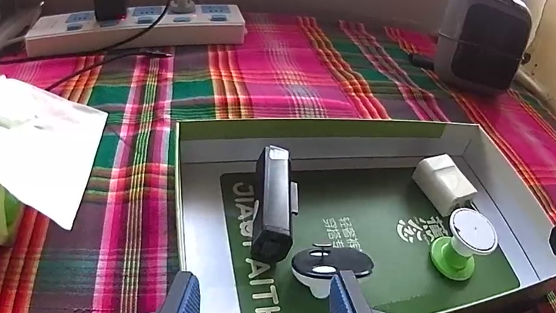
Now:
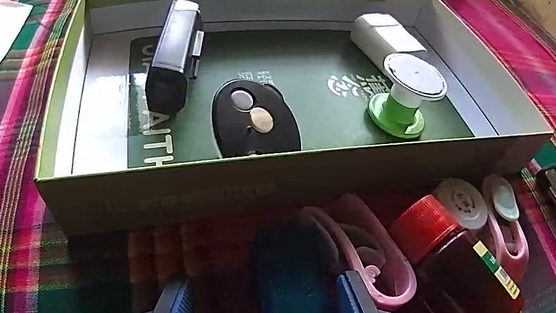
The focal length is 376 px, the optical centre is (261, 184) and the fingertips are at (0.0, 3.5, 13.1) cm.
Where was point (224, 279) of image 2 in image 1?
out of view
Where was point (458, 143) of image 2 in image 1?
[506, 296]
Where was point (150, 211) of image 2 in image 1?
out of view
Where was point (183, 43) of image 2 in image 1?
[285, 201]
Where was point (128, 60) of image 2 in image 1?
[222, 199]
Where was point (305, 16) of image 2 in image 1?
[373, 155]
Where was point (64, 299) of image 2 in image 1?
out of view
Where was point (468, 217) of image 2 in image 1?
out of view
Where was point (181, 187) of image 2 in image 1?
out of view
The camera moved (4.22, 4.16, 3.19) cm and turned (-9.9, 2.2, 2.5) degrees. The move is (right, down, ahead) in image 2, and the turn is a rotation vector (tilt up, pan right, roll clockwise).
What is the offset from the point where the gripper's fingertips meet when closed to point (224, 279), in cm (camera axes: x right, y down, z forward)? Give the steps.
In image 1: out of view, so can't triangulate
Depth ≈ 13.2 cm
Right of the camera = (x − centre x) × depth / focal length = (224 − 261) × 13.2 / 376 = -1.3 cm
Down from the camera = (y − centre y) × depth / focal length = (279 − 184) × 13.2 / 376 = 3.3 cm
Offset = (right, down, depth) − fingertips = (-1.3, 3.3, 13.2) − (0.0, 3.5, 13.1) = (-1.3, -0.2, 0.1) cm
If I closed now, would that point be between the fingertips? yes
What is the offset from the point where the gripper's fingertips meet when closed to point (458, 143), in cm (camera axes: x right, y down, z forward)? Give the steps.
In image 1: (506, 296)
Lens distortion: too large to triangulate
Depth ≈ 14.0 cm
Right of the camera ≈ 8.2 cm
Down from the camera ≈ -1.7 cm
Offset = (right, down, depth) − fingertips = (8.2, -1.7, 14.0) − (0.0, 3.5, 13.1) = (8.2, -5.2, 0.9) cm
If I closed now, would that point be between the fingertips? no
